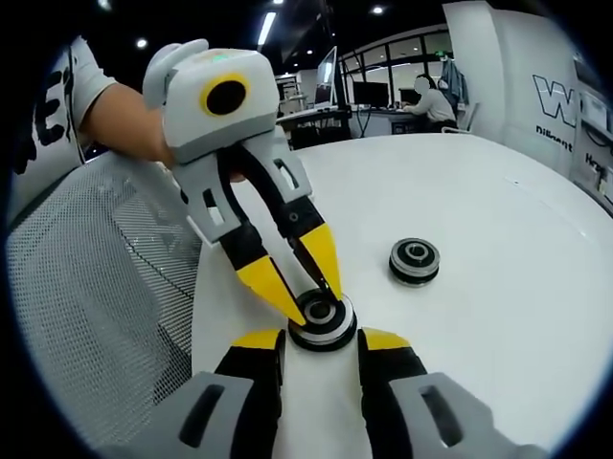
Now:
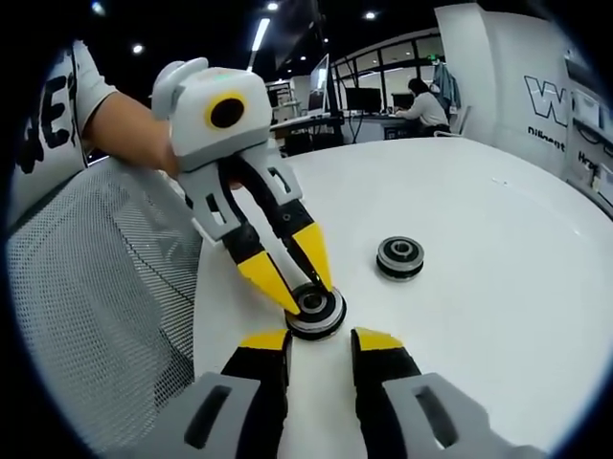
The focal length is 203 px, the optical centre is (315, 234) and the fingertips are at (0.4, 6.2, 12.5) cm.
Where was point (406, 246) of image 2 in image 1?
[422, 249]
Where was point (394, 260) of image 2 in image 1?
[408, 264]
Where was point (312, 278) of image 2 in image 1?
[320, 285]
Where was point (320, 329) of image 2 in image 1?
[328, 342]
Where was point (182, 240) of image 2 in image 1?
[184, 235]
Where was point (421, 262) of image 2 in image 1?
[437, 268]
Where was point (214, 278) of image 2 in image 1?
[214, 280]
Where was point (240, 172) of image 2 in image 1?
[243, 164]
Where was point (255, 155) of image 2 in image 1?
[259, 145]
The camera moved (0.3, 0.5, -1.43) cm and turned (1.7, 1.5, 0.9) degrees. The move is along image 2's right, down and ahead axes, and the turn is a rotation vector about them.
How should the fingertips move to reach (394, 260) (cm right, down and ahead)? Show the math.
Same point in image 1: (408, 264)
Lens distortion: small
Without the rotation = (408, 264) rotated by (-1.7, -1.5, -0.9) degrees = (403, 268)
Shift in x = 403 − 394 = 9 px, too small to triangulate
Depth by eye ≈ 15.9 cm
Right of the camera ≈ 6.5 cm
Down from the camera ≈ 2.1 cm
Offset = (right, down, depth) − fingertips = (6.5, 2.1, 15.9) − (0.4, 6.2, 12.5) = (6.1, -4.1, 3.4) cm
Between the fingers? no
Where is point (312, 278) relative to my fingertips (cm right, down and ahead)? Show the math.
Same point in image 1: (320, 285)
Lens distortion: small
Without the rotation = (320, 285) rotated by (-1.7, -1.5, -0.9) degrees = (316, 291)
Shift in y = 291 − 278 = 13 px
Pixels from centre = 291 − 234 = 57 px
Depth = (focal length × move down − pixels from centre × move ahead) / shift = (203 × 0.5 − 57 × (-1.43)) / 13 = (101.5 − (-81.51)) / 13 = 183.01 / 13 = 14.1 cm
Right of the camera = (x − centre x) × depth / focal length = (312 − 315) × 14.1 / 203 = -0.2 cm
Down from the camera = (y − centre y) × depth / focal length = (278 − 234) × 14.1 / 203 = 3.1 cm
Offset = (right, down, depth) − fingertips = (-0.2, 3.1, 14.1) − (0.4, 6.2, 12.5) = (-0.6, -3.1, 1.6) cm
Between the fingers? no
